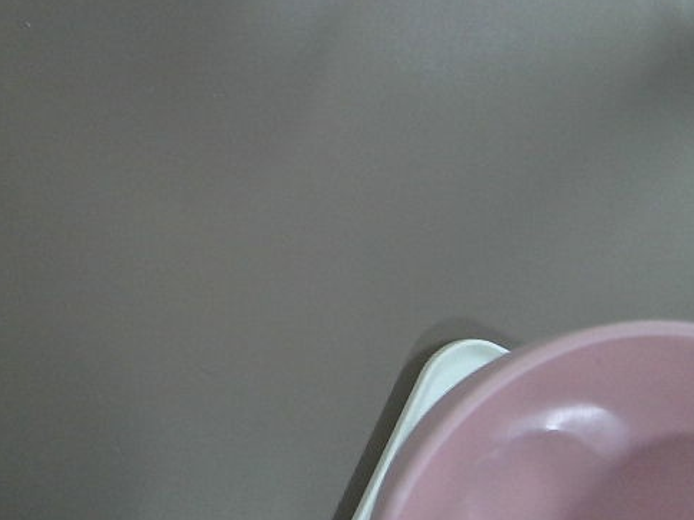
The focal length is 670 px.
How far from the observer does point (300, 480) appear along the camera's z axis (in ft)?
1.255

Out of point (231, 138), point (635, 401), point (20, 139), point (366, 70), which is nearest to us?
point (635, 401)

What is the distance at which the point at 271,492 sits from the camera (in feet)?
1.236

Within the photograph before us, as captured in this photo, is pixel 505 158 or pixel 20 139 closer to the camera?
pixel 20 139

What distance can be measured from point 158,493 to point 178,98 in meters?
0.208

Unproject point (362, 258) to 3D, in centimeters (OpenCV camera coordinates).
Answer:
(0.9, -0.1, 38.2)

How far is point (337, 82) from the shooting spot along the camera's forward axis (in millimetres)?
364

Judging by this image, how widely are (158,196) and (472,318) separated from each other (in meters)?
0.202

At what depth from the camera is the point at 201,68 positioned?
1.102 feet

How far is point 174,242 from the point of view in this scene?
34.0 cm

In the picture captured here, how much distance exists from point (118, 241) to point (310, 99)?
0.126 meters

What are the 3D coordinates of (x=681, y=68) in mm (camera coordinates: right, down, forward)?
(222, -128, 453)

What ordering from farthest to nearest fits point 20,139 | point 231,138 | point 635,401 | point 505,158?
point 505,158
point 231,138
point 20,139
point 635,401

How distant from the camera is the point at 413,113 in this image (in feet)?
1.258

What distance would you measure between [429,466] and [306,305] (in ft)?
0.641

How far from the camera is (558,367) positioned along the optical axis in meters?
0.193

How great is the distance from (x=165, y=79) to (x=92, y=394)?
16.4 centimetres

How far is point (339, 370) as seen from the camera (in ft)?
1.260

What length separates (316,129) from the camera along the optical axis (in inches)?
14.28

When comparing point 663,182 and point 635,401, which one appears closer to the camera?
point 635,401

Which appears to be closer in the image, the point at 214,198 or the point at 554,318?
the point at 214,198

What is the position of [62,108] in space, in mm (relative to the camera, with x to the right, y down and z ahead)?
(-136, -73, 313)

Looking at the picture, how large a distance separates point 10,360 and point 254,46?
19.9cm
